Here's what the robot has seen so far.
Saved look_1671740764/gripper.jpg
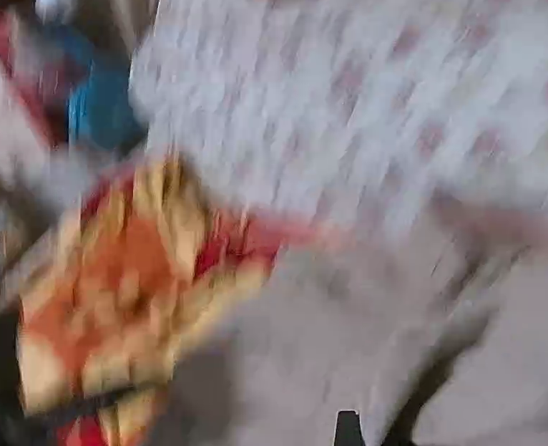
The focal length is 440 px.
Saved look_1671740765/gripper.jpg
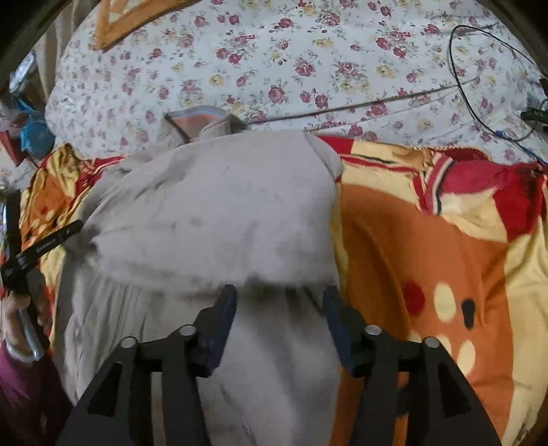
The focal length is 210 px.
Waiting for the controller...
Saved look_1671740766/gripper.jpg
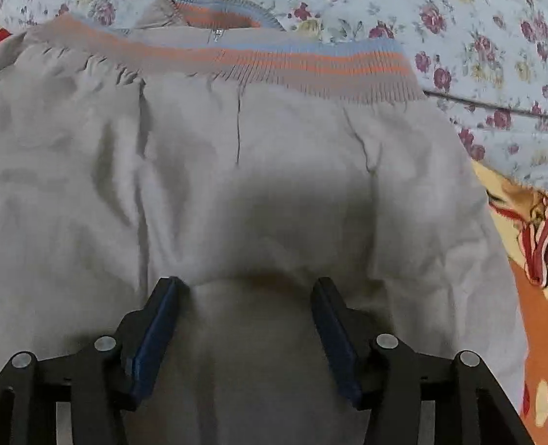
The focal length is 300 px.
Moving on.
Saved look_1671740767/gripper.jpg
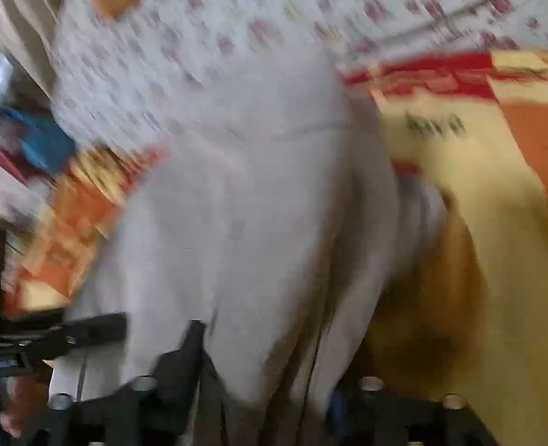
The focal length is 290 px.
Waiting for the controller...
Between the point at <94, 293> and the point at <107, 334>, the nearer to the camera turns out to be the point at <107, 334>.
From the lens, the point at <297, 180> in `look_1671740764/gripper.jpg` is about 57 cm away.
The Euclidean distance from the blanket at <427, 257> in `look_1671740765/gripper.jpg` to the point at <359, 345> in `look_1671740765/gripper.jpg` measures 16 cm.
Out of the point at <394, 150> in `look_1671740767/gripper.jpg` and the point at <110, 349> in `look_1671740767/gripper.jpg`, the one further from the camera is the point at <394, 150> in `look_1671740767/gripper.jpg`.
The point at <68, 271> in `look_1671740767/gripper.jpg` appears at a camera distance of 50 cm.
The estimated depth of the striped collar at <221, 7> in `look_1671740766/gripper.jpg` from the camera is 21 cm.
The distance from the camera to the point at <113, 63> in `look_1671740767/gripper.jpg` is 51 cm.
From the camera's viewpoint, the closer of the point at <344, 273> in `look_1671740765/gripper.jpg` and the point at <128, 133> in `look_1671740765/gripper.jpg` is the point at <344, 273> in `look_1671740765/gripper.jpg`.
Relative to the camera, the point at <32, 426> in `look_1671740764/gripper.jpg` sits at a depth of 24 cm.
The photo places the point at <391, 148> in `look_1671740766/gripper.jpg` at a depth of 15 cm.
